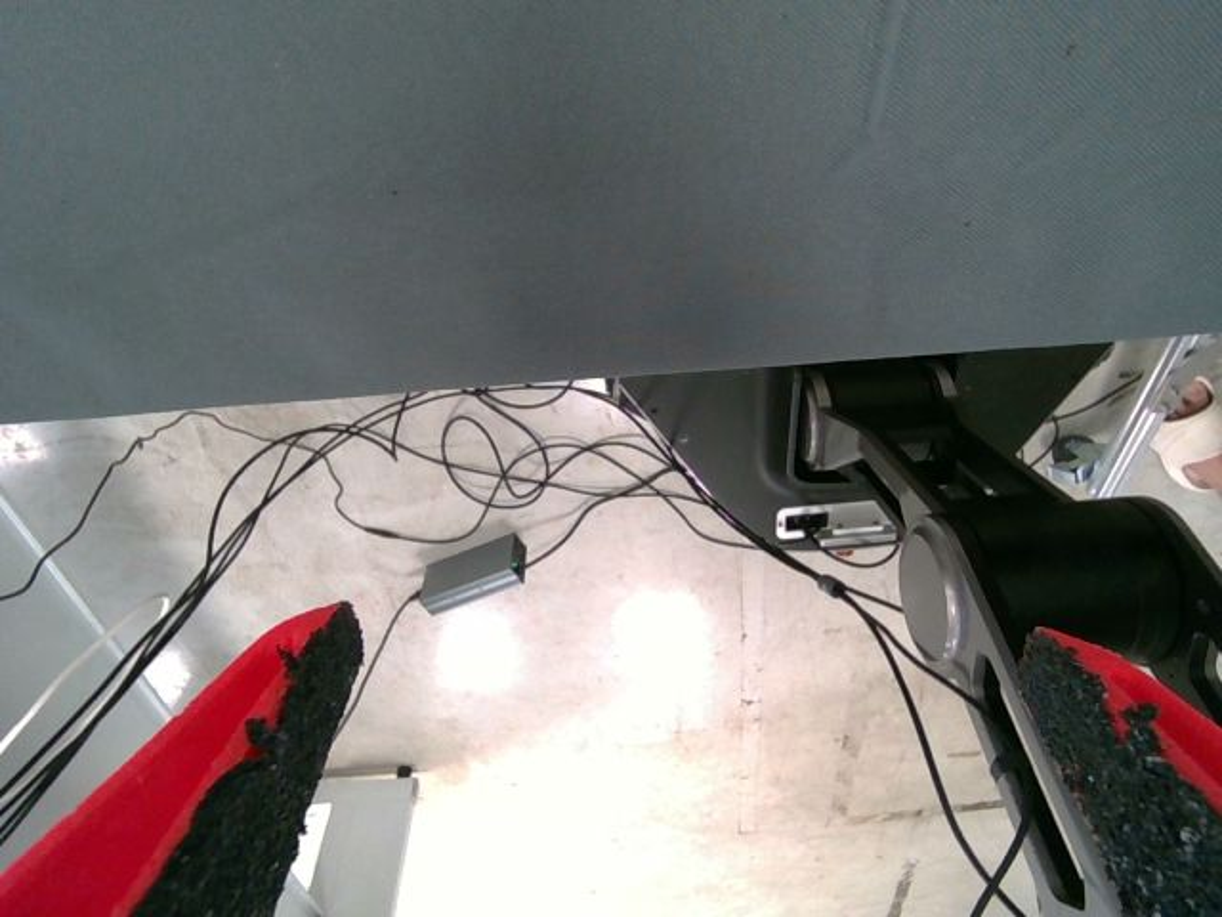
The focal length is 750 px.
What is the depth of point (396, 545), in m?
1.45
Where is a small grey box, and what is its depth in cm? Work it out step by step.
Pixel: (489, 568)
Edge pixels: (420, 592), (526, 555)
Span in pixels = sqrt((526 - 420)^2 + (592 - 555)^2) = 112 px
Actual span ≈ 22.0 cm
Depth = focal length * actual span / span in pixels = 750 * 22.0 / 112 = 147.3 cm
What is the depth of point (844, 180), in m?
0.20
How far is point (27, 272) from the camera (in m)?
0.20
